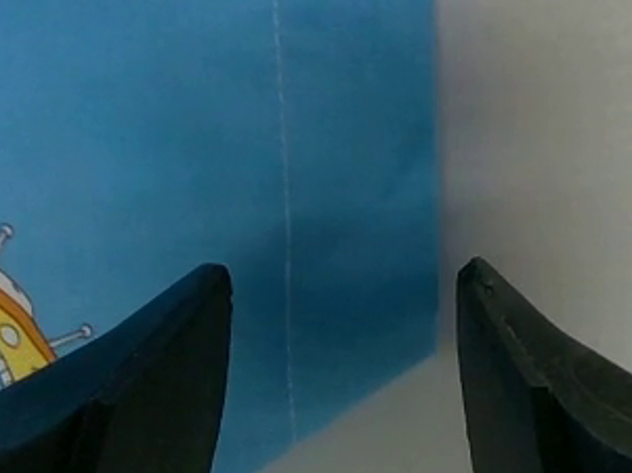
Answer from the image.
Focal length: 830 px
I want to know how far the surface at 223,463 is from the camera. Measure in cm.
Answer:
approximately 18.2 cm
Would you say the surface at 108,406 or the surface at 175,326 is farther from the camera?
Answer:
the surface at 175,326
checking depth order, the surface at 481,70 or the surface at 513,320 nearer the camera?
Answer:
the surface at 513,320
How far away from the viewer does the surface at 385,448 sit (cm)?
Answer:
approximately 17.1 cm
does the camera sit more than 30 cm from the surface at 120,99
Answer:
no
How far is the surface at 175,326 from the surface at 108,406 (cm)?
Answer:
approximately 2.6 cm
